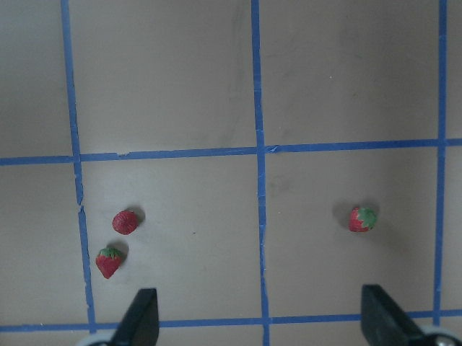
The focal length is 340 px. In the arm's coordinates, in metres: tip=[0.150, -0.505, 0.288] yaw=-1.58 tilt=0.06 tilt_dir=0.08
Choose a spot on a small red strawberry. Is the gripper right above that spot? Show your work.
Small red strawberry: at (363, 218)
Where the gripper would land: (244, 207)
Error right in the image ~ 0.150 m
Error up in the image ~ -0.013 m
Image right, in the arm's axes = (cos(yaw), sin(yaw)) = (cos(-1.58), sin(-1.58)) = (-0.009, -1.000)
Image up, in the arm's axes = (-sin(yaw), cos(yaw)) = (1.000, -0.009)
Move = error right * image right + error up * image up = 0.150 * (-0.009, -1.000) + (-0.013) * (1.000, -0.009) = (-0.014, -0.150) m
New position = tip + move = (0.150, -0.505) + (-0.014, -0.150) = (0.136, -0.655) m
Distance to move = sqrt((-0.014)**2 + (-0.150)**2) = 0.151 m
Lined up (within 0.02 m)? 0.151 >= 0.02, so no
